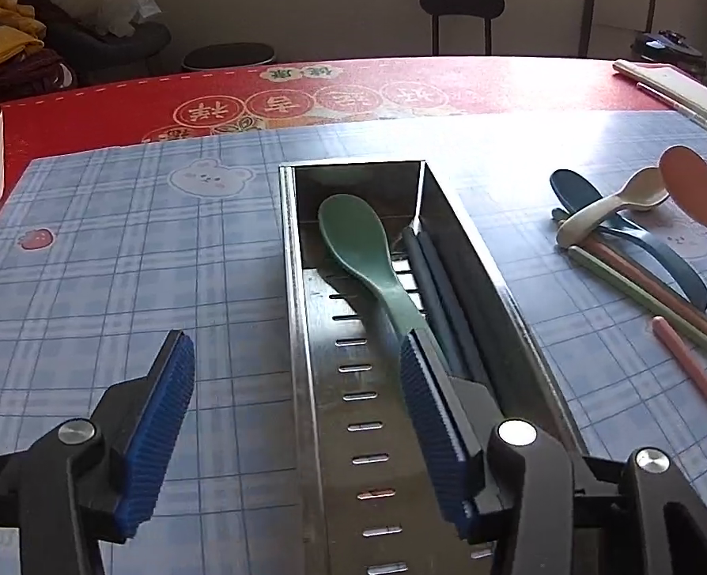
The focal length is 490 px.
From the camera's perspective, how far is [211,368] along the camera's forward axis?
0.22 m

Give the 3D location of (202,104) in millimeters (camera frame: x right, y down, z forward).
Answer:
(-155, -188, 462)

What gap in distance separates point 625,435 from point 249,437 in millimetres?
168

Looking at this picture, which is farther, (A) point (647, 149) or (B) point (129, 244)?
(A) point (647, 149)

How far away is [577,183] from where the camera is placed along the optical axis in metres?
0.32

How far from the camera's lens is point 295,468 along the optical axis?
0.18 m

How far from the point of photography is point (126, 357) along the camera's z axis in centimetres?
21.8

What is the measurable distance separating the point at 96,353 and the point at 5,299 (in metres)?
0.08

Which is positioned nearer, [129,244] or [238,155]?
[129,244]

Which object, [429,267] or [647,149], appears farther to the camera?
[647,149]

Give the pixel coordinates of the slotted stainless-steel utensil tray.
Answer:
(320, 399)

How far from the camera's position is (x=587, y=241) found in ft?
0.96

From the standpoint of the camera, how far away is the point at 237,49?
108.7 centimetres

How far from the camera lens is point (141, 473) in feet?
0.26

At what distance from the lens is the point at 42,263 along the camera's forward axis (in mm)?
264

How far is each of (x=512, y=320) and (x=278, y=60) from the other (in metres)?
1.21

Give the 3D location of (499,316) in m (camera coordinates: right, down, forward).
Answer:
(0.063, 0.014, 0.206)

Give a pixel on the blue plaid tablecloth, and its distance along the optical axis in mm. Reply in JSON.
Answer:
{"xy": [108, 288], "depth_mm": 253}

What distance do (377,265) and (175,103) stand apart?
1.108ft
